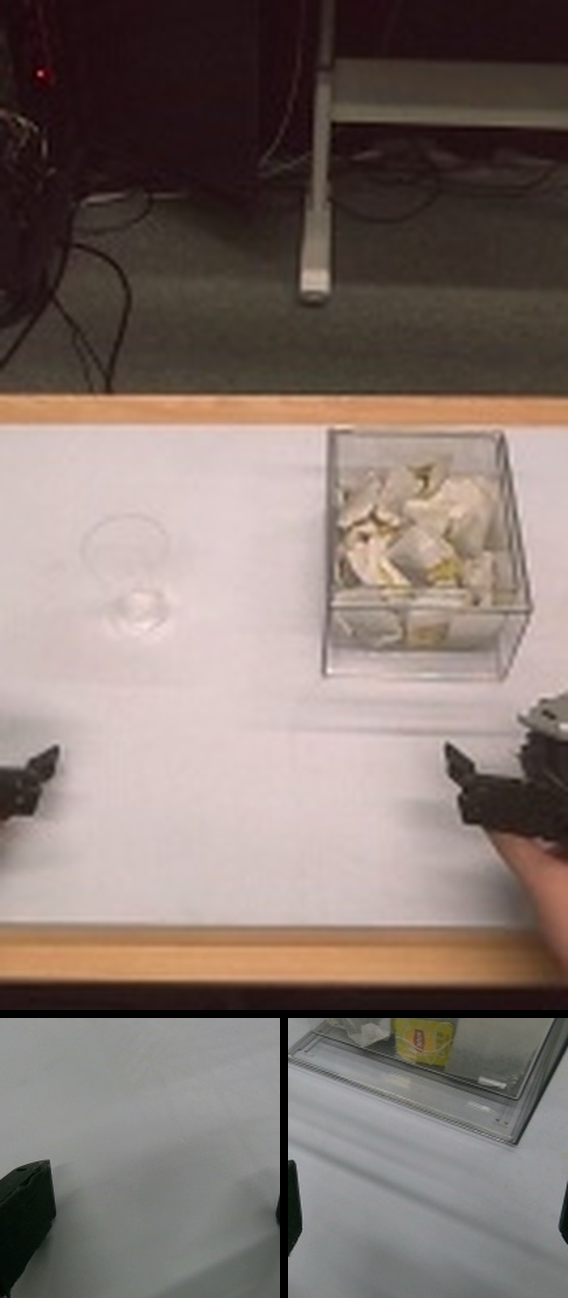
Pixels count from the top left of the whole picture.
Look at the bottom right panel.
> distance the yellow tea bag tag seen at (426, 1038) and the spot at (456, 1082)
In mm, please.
31 millimetres
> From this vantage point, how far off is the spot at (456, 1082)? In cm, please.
18.6 centimetres
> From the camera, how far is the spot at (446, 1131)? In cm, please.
16.9 centimetres
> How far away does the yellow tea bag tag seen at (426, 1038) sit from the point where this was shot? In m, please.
0.169 metres
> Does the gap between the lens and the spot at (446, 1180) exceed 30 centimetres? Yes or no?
No
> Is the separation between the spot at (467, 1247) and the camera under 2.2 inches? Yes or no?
No
